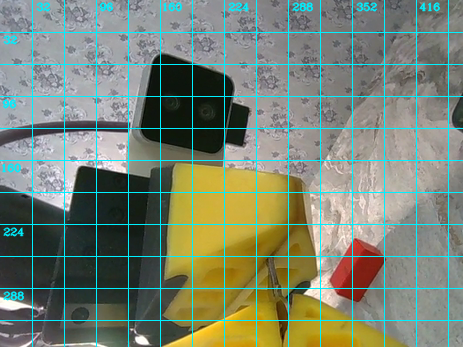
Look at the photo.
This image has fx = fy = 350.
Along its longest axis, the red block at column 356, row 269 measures 7 cm.
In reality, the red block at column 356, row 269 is 4 cm wide.
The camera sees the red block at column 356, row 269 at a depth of 37 cm.
